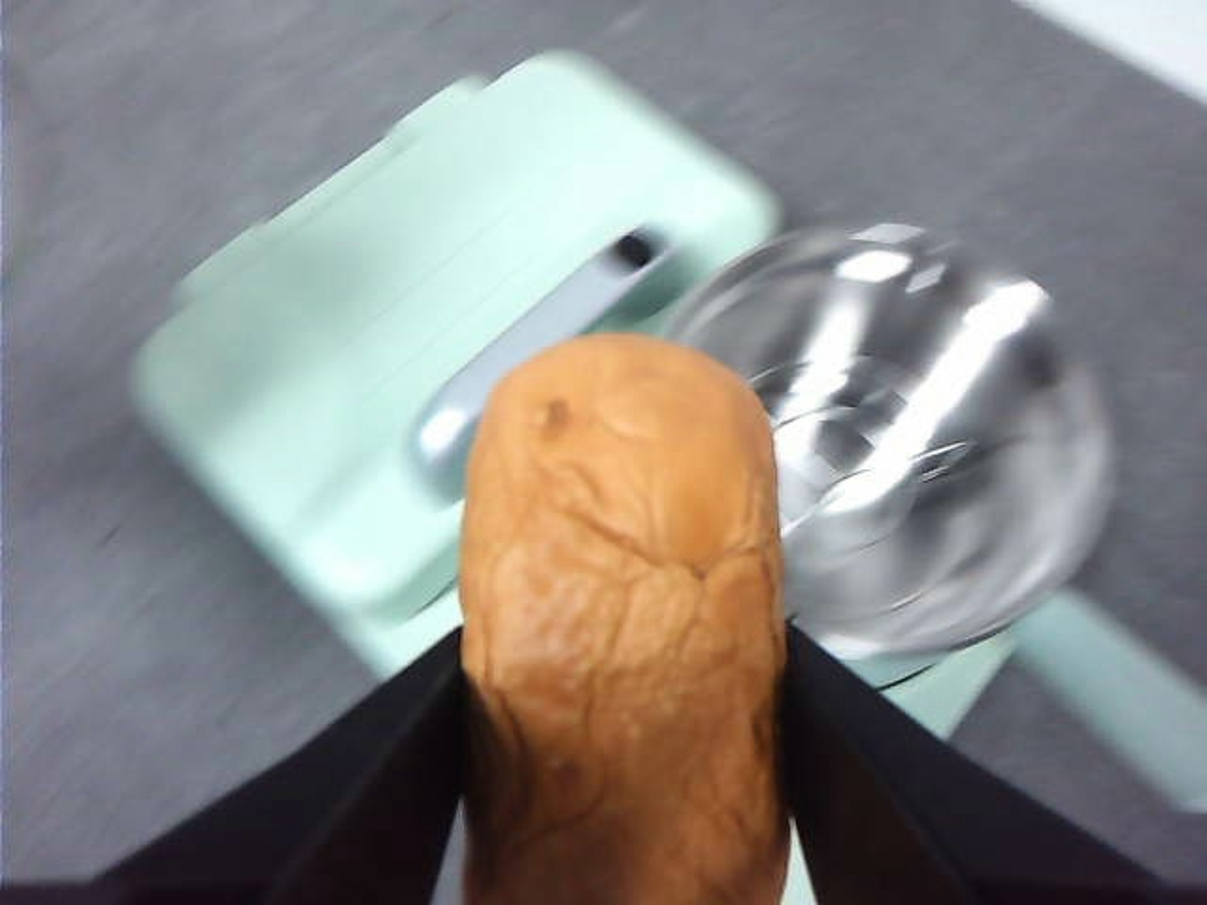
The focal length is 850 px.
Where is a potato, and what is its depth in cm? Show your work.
Pixel: (623, 625)
Edge pixels: (464, 621), (783, 618)
Span in pixels = √((783 − 464)² + (621 − 618)²) = 319 px
Physical span ≈ 4.2 cm
Depth = focal length × physical span / span in pixels = 850 × 4.2 / 319 = 11.2 cm
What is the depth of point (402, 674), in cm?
10.4
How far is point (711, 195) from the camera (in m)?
0.39
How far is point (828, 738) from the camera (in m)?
0.09
